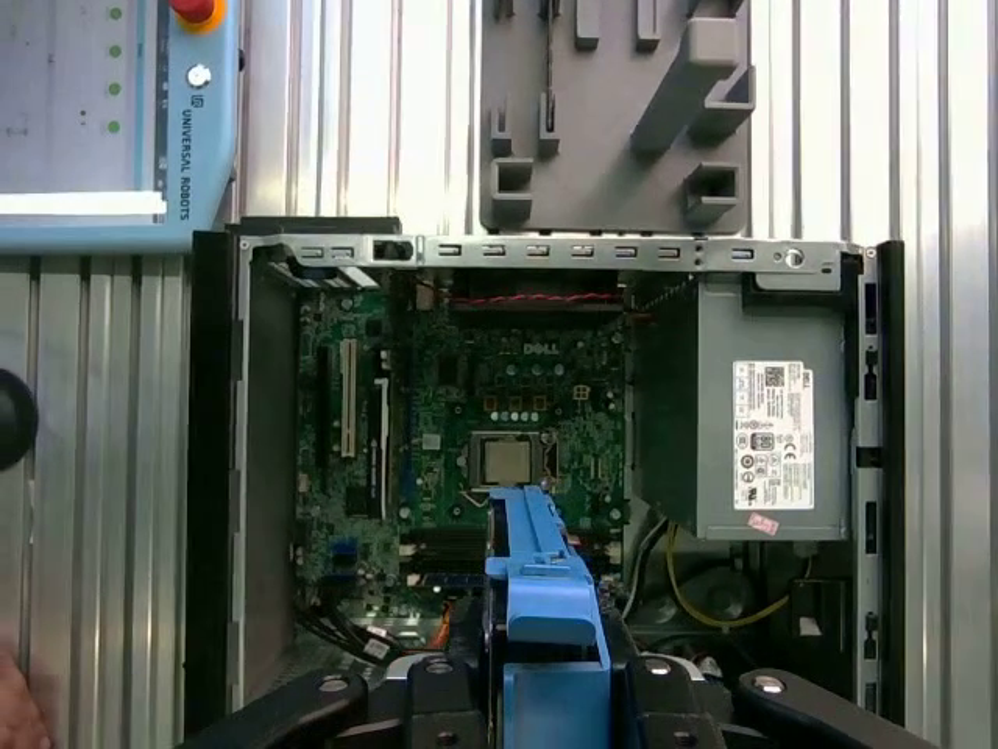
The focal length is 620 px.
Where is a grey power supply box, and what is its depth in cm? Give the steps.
Location: (772, 422)
Endpoints: (743, 283), (743, 539)
Apparent span = 539 - 283 = 256 px
Real span ≈ 13.3 cm
Distance = focal length × real span / apparent span = 620 × 13.3 / 256 = 32.2 cm
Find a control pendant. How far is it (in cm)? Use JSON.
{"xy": [109, 111], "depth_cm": 44.5}
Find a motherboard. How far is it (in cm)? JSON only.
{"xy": [482, 422], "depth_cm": 45.9}
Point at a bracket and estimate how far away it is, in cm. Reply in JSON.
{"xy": [543, 576], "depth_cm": 14.4}
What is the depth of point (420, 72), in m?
0.481
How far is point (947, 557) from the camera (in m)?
0.478
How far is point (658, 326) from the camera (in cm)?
40.2
